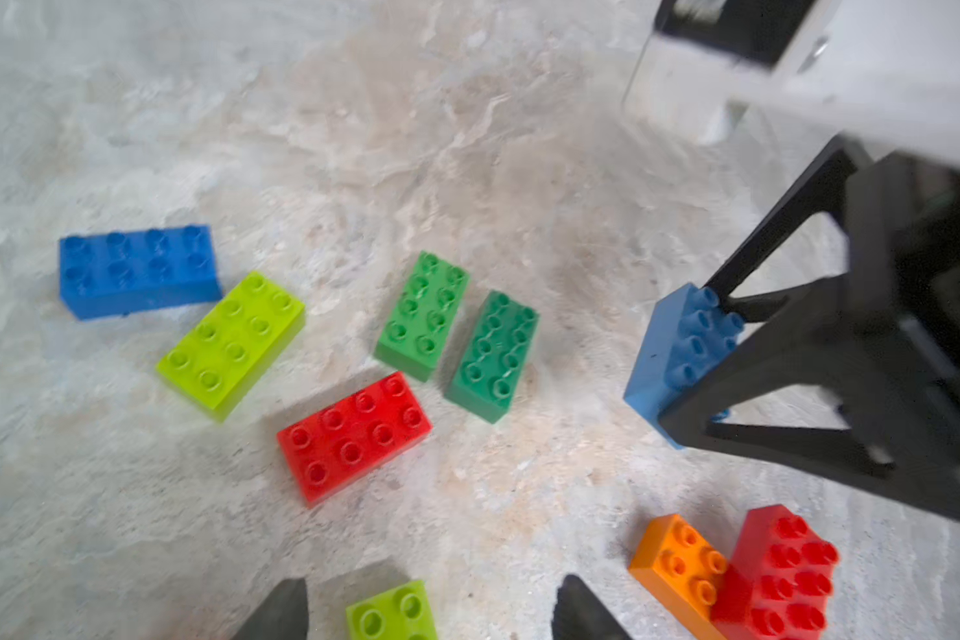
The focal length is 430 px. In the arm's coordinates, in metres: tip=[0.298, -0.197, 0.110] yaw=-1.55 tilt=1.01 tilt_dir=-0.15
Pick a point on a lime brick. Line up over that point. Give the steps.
Lime brick: at (230, 340)
Where the gripper would land: (376, 598)
Gap right in the image ≈ -0.071 m
Gap up in the image ≈ 0.095 m
Image right, in the arm's axes = (cos(yaw), sin(yaw)) = (cos(-1.55), sin(-1.55)) = (0.021, -1.000)
Image up, in the arm's axes = (-sin(yaw), cos(yaw)) = (1.000, 0.021)
Move = gap right × image right + gap up × image up = -0.071 × (0.021, -1.000) + 0.095 × (1.000, 0.021) = (0.094, 0.073) m
New position = tip + move = (0.298, -0.197) + (0.094, 0.073) = (0.392, -0.124) m
Distance to move = √(0.094² + 0.073²) = 0.119 m
Already lined up (within 0.02 m)? 0.119 ≥ 0.02, so no
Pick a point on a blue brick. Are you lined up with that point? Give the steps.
Blue brick: at (137, 270)
Where the gripper would land: (376, 598)
Gap right in the image ≈ -0.117 m
Gap up in the image ≈ 0.124 m
Image right, in the arm's axes = (cos(yaw), sin(yaw)) = (cos(-1.55), sin(-1.55)) = (0.021, -1.000)
Image up, in the arm's axes = (-sin(yaw), cos(yaw)) = (1.000, 0.021)
Move = gap right × image right + gap up × image up = -0.117 × (0.021, -1.000) + 0.124 × (1.000, 0.021) = (0.122, 0.120) m
New position = tip + move = (0.298, -0.197) + (0.122, 0.120) = (0.420, -0.077) m
Distance to move = √(0.122² + 0.120²) = 0.171 m
Lined up (within 0.02 m)? 0.171 ≥ 0.02, so no
